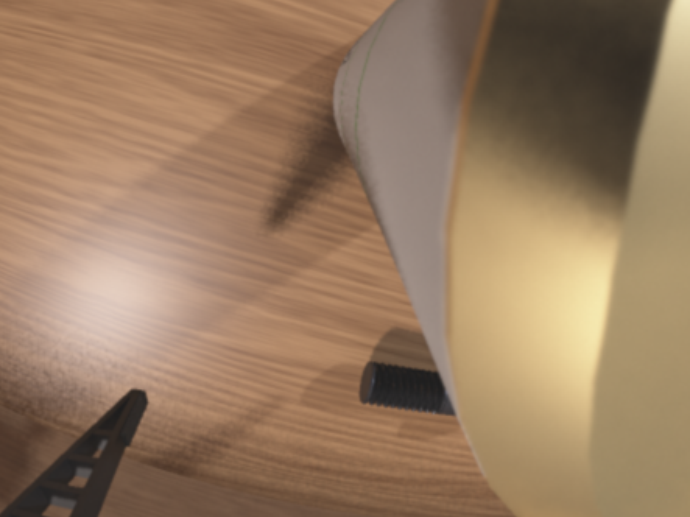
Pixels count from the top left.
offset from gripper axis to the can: Right 0.008 m, up 0.072 m.
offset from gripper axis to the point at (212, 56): Left 0.033 m, up 0.080 m.
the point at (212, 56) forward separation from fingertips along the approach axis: 0.057 m.
